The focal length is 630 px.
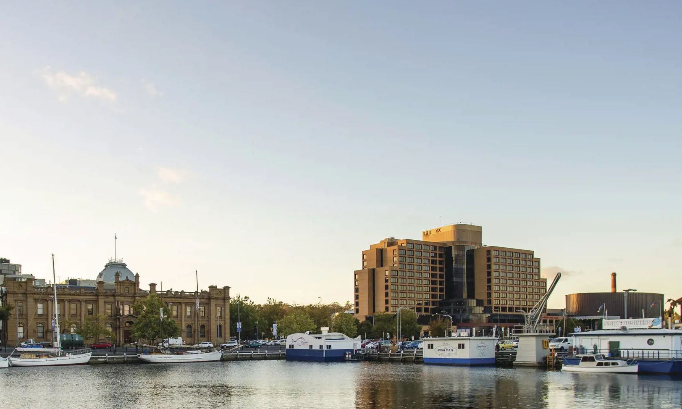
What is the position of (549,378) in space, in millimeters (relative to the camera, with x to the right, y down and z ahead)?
(22917, 19782, 70362)

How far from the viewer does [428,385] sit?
6204 centimetres

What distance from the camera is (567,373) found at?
79.8m

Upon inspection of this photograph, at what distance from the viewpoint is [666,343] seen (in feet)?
257

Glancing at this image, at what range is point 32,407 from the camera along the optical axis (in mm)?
40772

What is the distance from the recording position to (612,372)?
76.3 m

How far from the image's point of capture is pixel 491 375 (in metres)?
75.5

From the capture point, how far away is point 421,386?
6107 cm

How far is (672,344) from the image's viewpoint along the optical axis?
77.9 m

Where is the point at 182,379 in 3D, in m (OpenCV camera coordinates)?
(-18.18, 20.07, 67.91)

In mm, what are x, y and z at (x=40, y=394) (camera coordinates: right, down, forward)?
(-25336, 16062, 48970)

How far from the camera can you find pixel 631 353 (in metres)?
79.9
